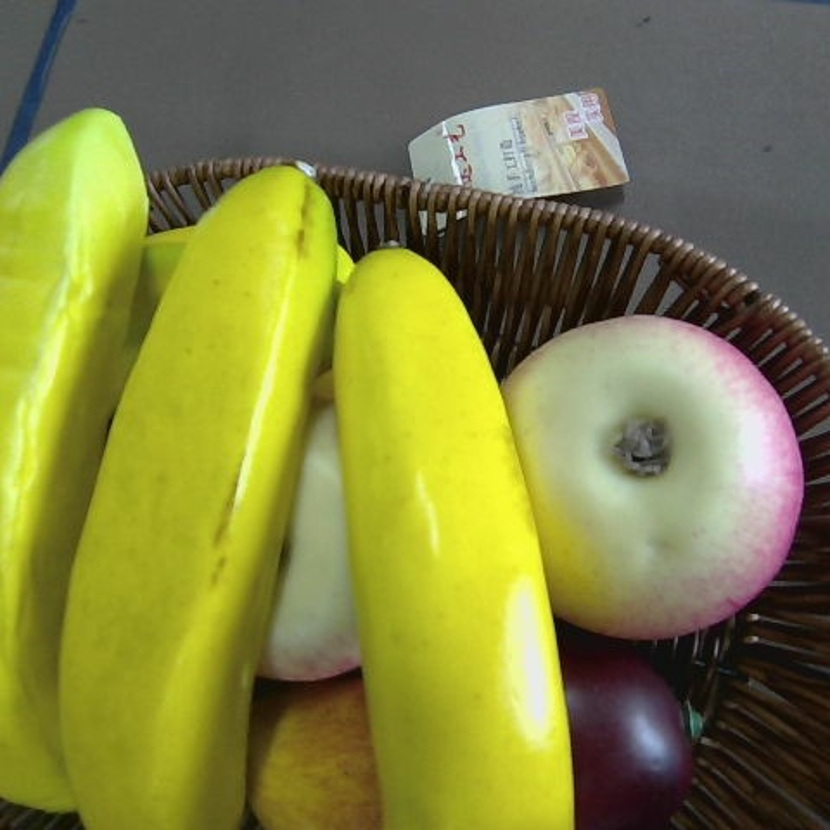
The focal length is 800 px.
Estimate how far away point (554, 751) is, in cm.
14.8
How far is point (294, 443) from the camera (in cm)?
18.4
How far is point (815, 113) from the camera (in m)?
0.266
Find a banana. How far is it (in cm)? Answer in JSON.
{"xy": [455, 626], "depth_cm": 14.8}
